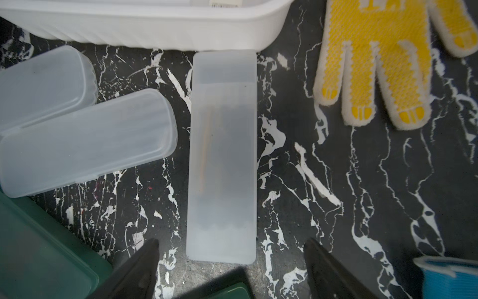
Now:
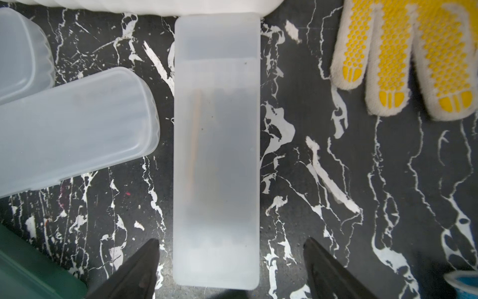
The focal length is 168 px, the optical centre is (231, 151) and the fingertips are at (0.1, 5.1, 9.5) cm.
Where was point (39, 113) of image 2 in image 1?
[85, 123]
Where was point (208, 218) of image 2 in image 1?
[215, 206]
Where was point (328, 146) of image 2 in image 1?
[313, 150]
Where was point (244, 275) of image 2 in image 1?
[242, 253]
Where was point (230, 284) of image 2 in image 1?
[231, 259]
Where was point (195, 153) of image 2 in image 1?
[206, 154]
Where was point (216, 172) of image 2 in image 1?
[222, 169]
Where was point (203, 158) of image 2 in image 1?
[212, 157]
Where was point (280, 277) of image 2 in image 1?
[274, 260]
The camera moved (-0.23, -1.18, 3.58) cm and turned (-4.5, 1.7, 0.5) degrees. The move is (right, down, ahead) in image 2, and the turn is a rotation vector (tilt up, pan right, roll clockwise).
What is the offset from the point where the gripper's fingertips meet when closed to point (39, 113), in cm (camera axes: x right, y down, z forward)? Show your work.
In image 1: (85, 123)
Lens distortion: small
Without the rotation = (85, 123) rotated by (4.5, -1.7, -0.5) degrees = (73, 110)
Disparity in x = 73 - 39 = 34 px
Pixels from centre = 73 - 231 = -158 px
Depth = (focal length * move right - pixels from centre * move ahead) / disparity = (168 * (-0.23) - (-158) * 3.58) / 34 = (-38.64 - (-565.64)) / 34 = 527 / 34 = 15.5 cm
Right of the camera ≈ -17.8 cm
Down from the camera ≈ -3.3 cm
Offset = (right, down, depth) - fingertips = (-17.8, -3.3, 15.5) - (0.1, 5.1, 9.5) = (-17.9, -8.4, 6.0) cm
Would the fingertips close on that exact spot? no
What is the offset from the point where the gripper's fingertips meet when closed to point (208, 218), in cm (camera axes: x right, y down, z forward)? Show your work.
In image 1: (215, 206)
Lens distortion: small
Without the rotation = (215, 206) rotated by (4.5, -1.7, -0.5) degrees = (211, 192)
Disparity in y = 192 - 218 = -26 px
Pixels from centre = 192 - 151 = 41 px
Depth = (focal length * move down - pixels from centre * move ahead) / disparity = (168 * (-1.18) - 41 * 3.58) / (-26) = (-198.24 - 146.78) / (-26) = -345.02 / (-26) = 13.3 cm
Right of the camera ≈ -1.8 cm
Down from the camera ≈ 5.0 cm
Offset = (right, down, depth) - fingertips = (-1.8, 5.0, 13.3) - (0.1, 5.1, 9.5) = (-1.9, -0.1, 3.8) cm
Would the fingertips close on that exact spot? no
